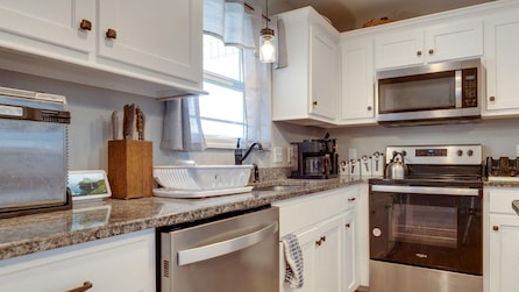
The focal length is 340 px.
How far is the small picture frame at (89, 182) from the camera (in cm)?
134.3
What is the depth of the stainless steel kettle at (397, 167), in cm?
272.1
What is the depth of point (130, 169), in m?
1.429
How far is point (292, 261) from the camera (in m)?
1.573
